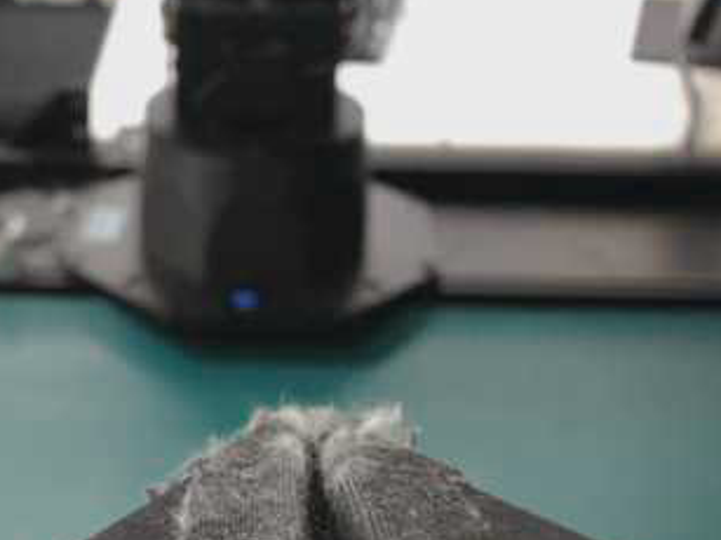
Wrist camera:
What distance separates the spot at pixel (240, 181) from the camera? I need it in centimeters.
77.0 cm.
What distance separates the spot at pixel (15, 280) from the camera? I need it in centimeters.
81.0 cm.
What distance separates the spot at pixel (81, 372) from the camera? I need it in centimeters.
74.1 cm.
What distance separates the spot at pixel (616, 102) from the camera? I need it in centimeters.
112.7 cm.
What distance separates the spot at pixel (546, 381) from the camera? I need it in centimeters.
76.0 cm.
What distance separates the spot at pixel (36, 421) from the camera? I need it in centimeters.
69.7 cm.
